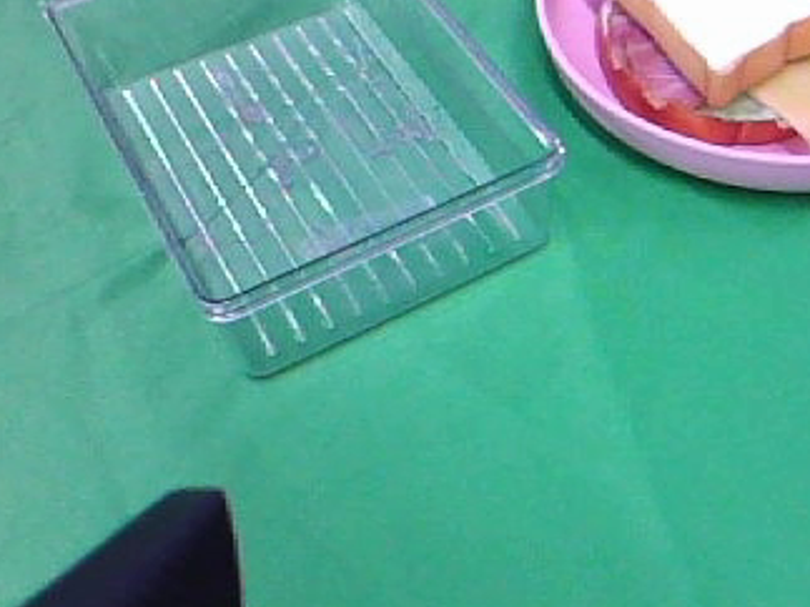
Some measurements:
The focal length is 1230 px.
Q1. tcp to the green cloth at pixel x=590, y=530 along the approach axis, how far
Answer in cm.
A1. approx. 23 cm

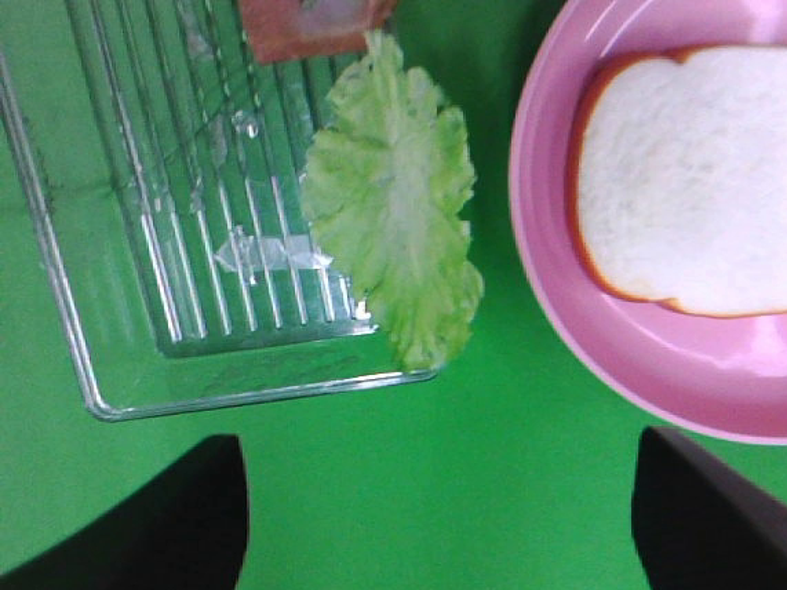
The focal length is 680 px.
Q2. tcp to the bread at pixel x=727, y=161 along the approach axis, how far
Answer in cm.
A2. approx. 15 cm

